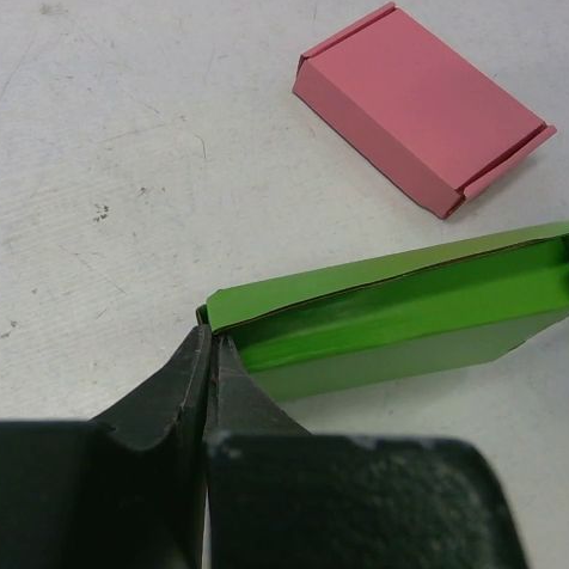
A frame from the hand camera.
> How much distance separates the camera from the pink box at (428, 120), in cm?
26.4cm.
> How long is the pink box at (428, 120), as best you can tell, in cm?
12.9cm.
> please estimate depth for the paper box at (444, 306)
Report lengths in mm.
157mm.
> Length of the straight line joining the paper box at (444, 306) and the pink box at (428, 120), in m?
0.153m.
